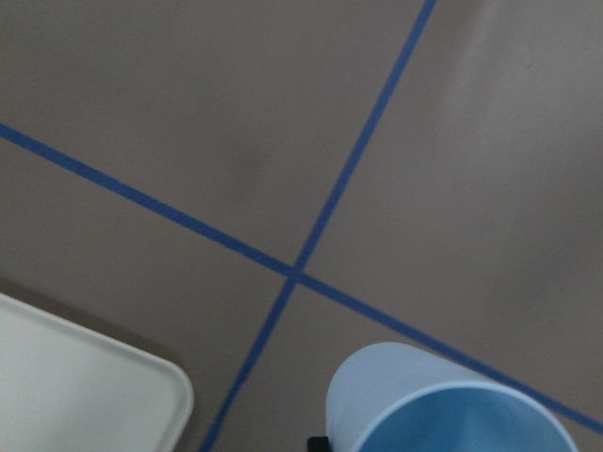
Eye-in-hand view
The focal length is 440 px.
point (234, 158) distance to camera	378 millimetres
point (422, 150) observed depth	412 millimetres
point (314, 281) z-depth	387 millimetres
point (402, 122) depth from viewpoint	409 millimetres
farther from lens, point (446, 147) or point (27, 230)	point (446, 147)
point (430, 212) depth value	411 millimetres
